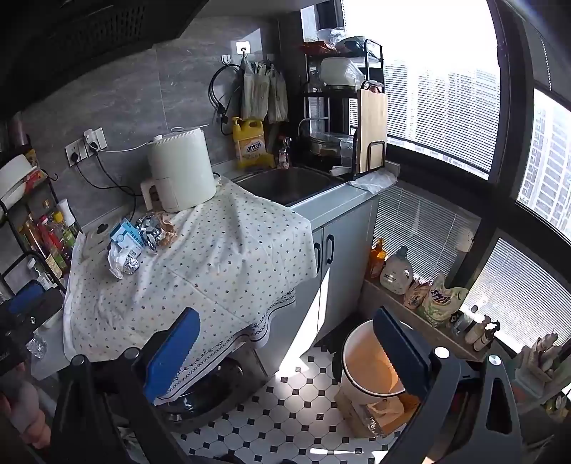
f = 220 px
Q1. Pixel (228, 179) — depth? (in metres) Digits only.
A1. 0.837

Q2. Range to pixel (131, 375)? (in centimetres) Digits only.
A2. 5.5

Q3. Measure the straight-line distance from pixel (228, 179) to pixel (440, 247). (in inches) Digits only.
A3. 37.6

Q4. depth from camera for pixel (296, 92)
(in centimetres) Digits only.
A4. 82.7

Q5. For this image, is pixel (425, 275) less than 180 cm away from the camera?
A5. yep

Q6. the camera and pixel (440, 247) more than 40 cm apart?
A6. yep

